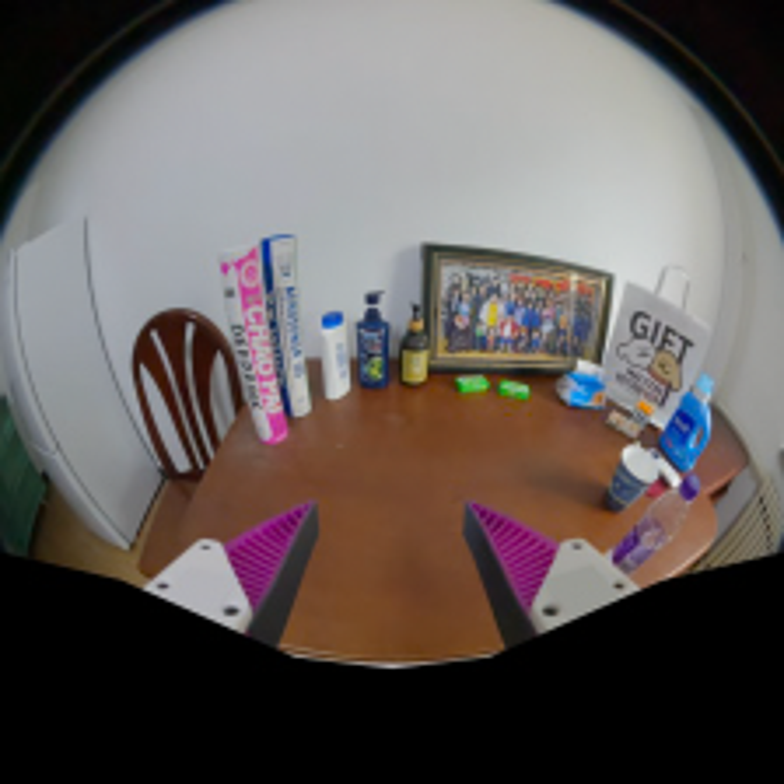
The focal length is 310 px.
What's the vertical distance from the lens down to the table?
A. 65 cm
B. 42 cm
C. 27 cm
B.
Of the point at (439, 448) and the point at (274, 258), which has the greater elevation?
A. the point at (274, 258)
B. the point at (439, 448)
A.
